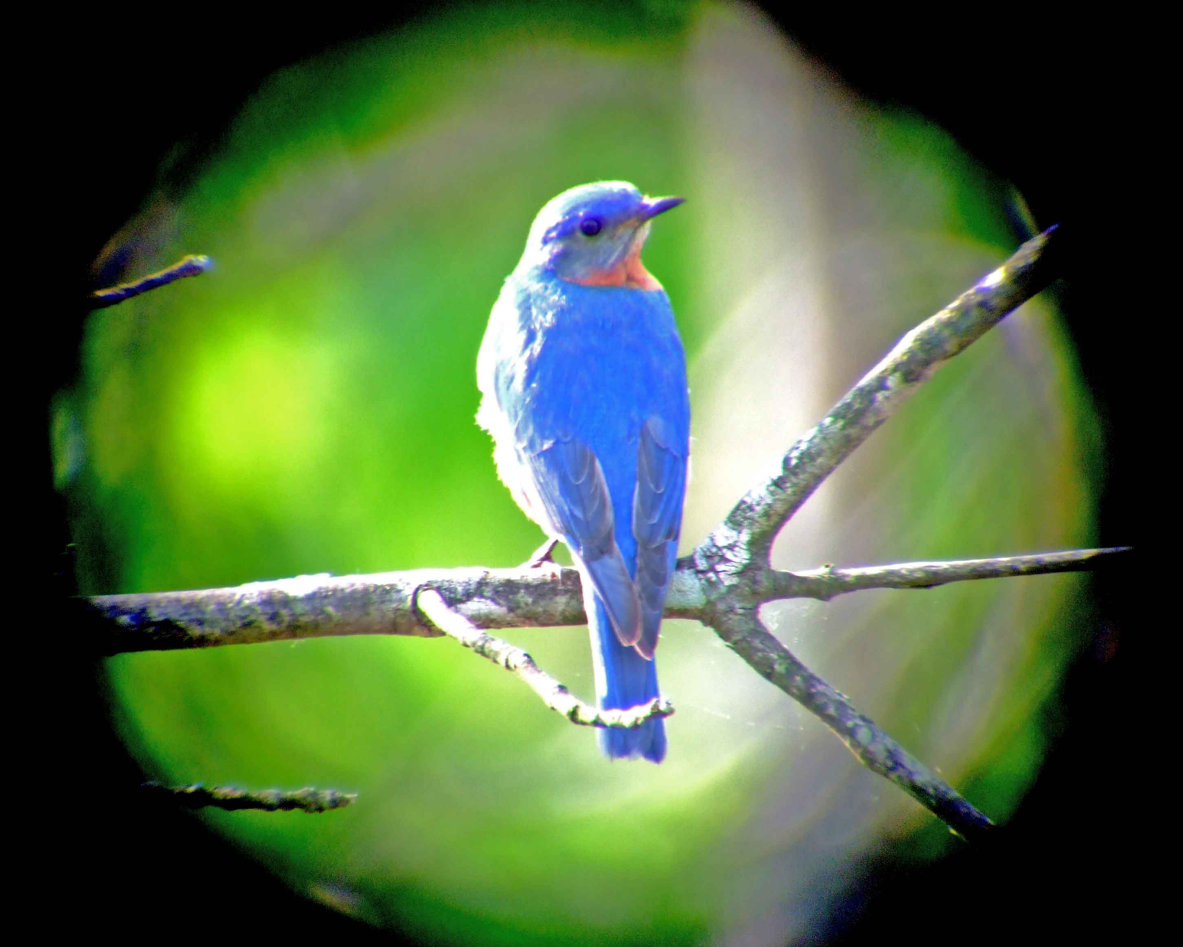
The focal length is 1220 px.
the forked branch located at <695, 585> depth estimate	33 cm
